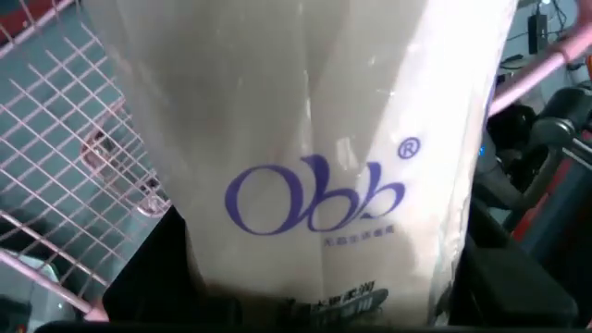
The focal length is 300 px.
**Would you say the point at (541, 120) is behind the point at (568, 197), depth-wise, from the camera's view? Return a boolean.**
false

**Would you say the point at (525, 234) is behind the point at (529, 194), depth-wise, from the camera's view? Return a boolean.**
true

**Would you say the point at (15, 292) is behind the point at (566, 123), depth-wise, from the camera's view? Return a boolean.**
false

**the depth at the point at (33, 306)? Answer in cm.**
66.2 cm

